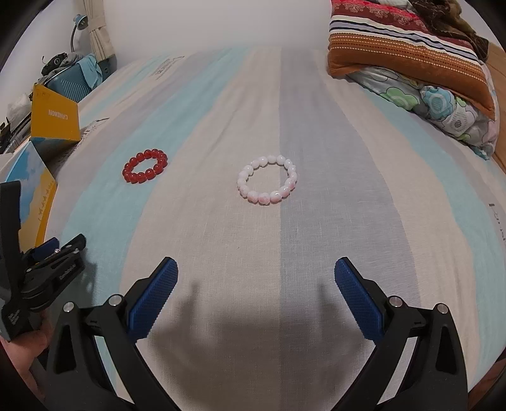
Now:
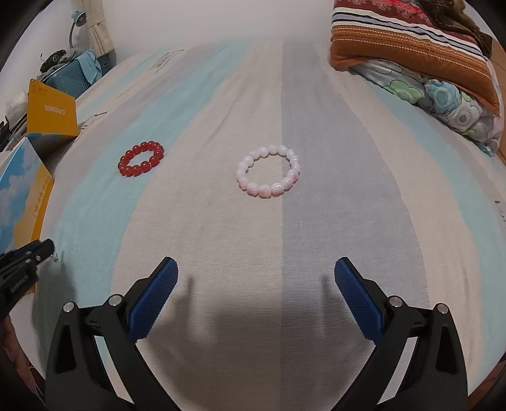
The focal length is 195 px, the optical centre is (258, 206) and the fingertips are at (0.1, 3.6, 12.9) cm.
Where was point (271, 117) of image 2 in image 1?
[269, 126]
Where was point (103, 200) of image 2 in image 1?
[109, 206]
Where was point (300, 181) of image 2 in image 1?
[297, 189]
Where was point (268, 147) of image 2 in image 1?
[267, 157]
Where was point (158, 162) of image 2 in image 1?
[162, 169]
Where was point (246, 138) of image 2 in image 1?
[246, 148]
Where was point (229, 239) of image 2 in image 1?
[231, 243]
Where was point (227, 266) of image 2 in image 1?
[230, 269]
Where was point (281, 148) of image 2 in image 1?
[280, 158]
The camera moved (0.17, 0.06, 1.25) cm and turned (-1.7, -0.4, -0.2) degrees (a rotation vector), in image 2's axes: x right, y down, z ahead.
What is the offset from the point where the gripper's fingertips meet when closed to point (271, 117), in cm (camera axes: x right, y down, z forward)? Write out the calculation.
In image 1: (269, 126)
Lens distortion: small
With the camera's turn undone = (269, 126) rotated by (1.7, 0.4, 0.2) degrees = (271, 119)
Parallax in y = 119 − 117 = 2 px, too small to triangulate
Estimated depth ≈ 28.7 cm
Right of the camera ≈ 2.1 cm
Down from the camera ≈ -14.2 cm
Offset = (right, down, depth) − fingertips = (2.1, -14.2, 28.7) − (0.1, 3.6, 12.9) = (2.0, -17.8, 15.8) cm
Between the fingers? no
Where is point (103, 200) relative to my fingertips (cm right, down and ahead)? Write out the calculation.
In image 1: (109, 206)
Lens distortion: too large to triangulate
Estimated depth ≈ 18.9 cm
Right of the camera ≈ -19.5 cm
Down from the camera ≈ -0.8 cm
Offset = (right, down, depth) − fingertips = (-19.5, -0.8, 18.9) − (0.1, 3.6, 12.9) = (-19.6, -4.4, 6.0) cm
Between the fingers? no
